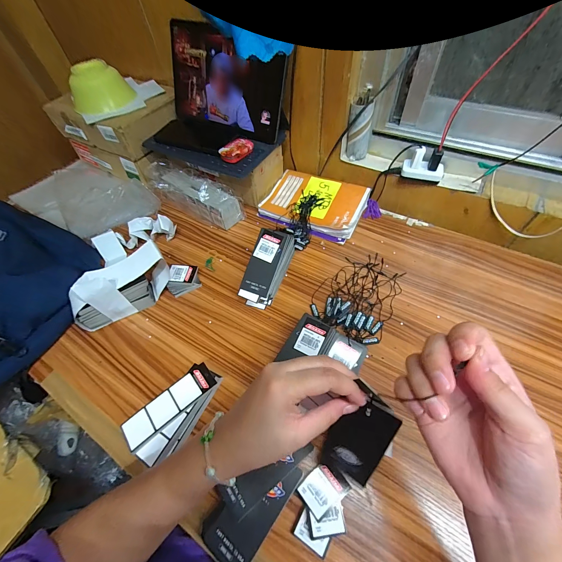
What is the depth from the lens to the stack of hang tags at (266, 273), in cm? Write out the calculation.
Edge pixels: (282, 231), (253, 307)
Real size across the view ≈ 13.7 cm
Apparent size = √((282 - 253)² + (307 - 231)²) = 81 px
Focal length ≈ 270 px
Distance = focal length × real size / apparent size = 270 × 13.7 / 81 = 45.7 cm
